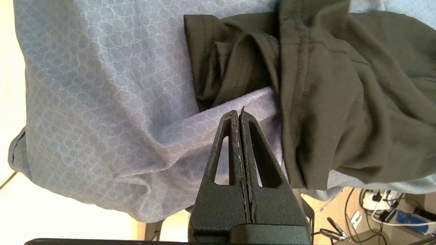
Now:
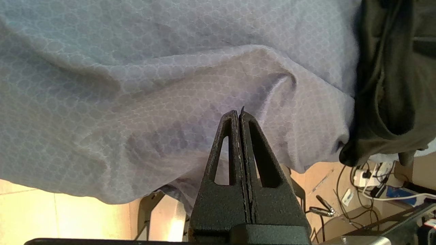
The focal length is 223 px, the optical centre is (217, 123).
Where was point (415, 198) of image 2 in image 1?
[426, 226]
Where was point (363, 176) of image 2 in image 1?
[373, 199]
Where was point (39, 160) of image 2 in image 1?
[84, 178]
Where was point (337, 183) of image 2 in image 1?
[345, 204]
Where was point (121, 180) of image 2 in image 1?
[154, 200]
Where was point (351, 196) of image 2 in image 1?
[359, 218]
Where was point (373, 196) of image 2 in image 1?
[382, 220]
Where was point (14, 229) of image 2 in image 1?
[28, 228]
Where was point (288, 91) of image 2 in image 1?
hidden
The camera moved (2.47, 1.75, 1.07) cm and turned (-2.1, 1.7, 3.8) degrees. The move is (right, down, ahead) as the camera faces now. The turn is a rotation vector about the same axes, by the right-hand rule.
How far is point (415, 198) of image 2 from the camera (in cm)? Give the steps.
Match in image 1: (426, 226)
Lens distortion: small
Corrected for the turn = (426, 226) rotated by (2.1, -1.7, -3.8) degrees = (417, 200)
Parallax in x = 417 - 415 = 2 px, too small to triangulate
Depth by eye ≈ 124.5 cm
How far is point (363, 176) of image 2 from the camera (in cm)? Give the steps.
Match in image 1: (373, 199)
Lens distortion: small
Corrected for the turn = (373, 199) rotated by (2.1, -1.7, -3.8) degrees = (366, 179)
Parallax in x = 366 - 363 = 3 px, too small to triangulate
Depth by eye ≈ 117.4 cm
